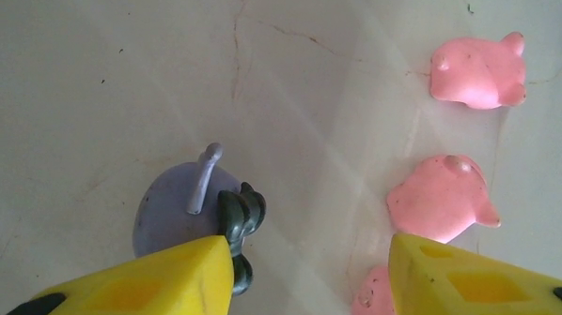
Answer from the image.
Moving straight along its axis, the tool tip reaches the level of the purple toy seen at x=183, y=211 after 0.8 centimetres.
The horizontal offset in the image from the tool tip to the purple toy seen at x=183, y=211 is 3.3 centimetres to the left.
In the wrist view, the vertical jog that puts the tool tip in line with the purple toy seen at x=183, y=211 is 0.7 centimetres up.
